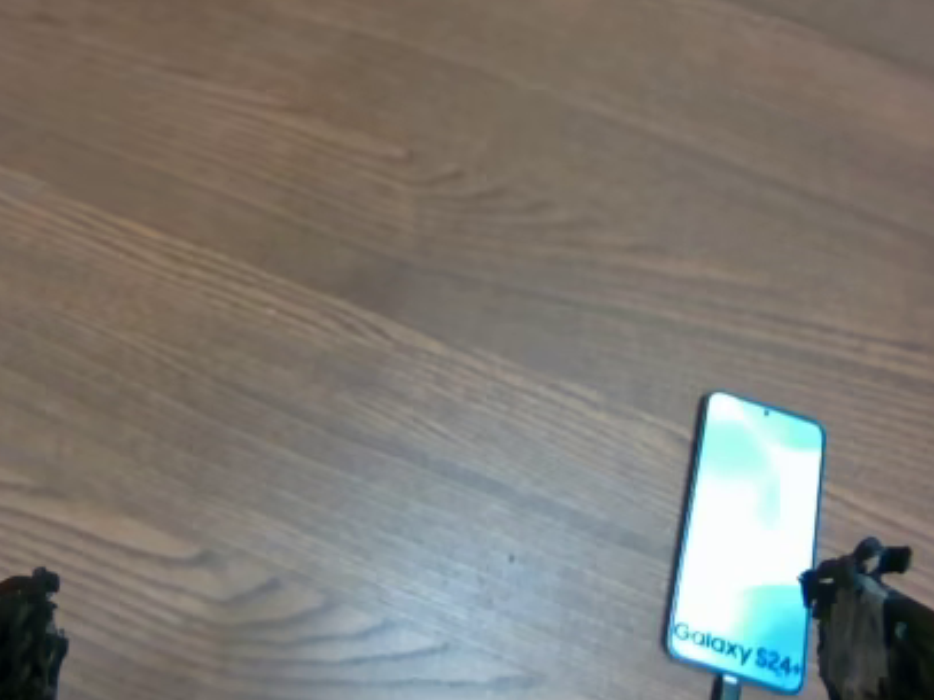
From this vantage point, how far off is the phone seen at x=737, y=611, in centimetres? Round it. 40 cm.
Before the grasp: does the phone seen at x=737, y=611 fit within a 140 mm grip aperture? Yes.
